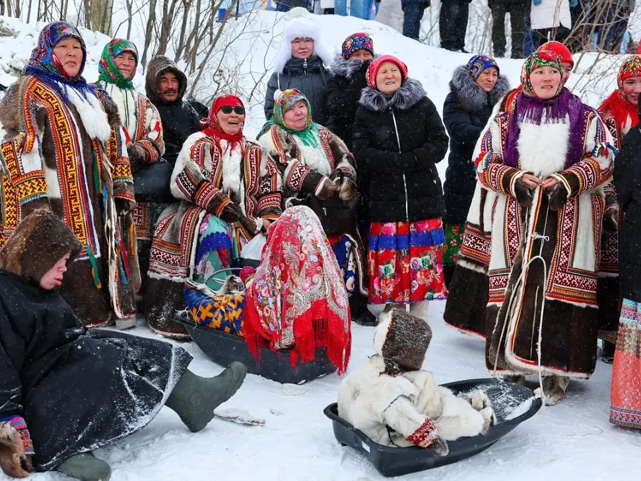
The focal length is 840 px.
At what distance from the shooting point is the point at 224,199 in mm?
5383

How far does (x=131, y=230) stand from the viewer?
539 centimetres

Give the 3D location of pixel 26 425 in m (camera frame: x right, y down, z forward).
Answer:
(-1.17, 0.74, 3.32)

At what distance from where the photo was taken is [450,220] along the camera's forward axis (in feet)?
21.4

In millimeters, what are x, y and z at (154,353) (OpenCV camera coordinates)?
(-755, 512, 3795)

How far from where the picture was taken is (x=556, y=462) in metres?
3.80

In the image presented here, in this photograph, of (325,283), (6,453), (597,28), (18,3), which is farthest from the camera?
(597,28)

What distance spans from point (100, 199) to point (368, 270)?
2.01 m

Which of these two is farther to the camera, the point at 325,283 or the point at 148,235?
the point at 148,235

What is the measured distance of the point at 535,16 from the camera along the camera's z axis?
36.8ft

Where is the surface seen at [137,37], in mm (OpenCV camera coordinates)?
(-2593, -2869, 11821)

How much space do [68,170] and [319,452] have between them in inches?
89.3

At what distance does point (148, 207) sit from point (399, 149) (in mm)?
1804

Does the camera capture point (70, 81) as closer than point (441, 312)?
Yes

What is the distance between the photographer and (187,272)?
5.41 m

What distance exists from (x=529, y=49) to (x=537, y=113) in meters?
7.34

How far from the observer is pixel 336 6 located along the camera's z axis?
12.5 m

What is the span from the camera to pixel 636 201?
4.19 m

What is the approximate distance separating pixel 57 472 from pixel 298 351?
1573 mm

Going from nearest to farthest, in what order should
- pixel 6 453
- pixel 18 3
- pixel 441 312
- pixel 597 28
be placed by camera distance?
pixel 6 453 → pixel 441 312 → pixel 18 3 → pixel 597 28

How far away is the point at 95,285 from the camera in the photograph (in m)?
4.98

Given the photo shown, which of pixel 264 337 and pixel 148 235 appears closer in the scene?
pixel 264 337

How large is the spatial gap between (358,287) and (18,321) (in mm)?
3114
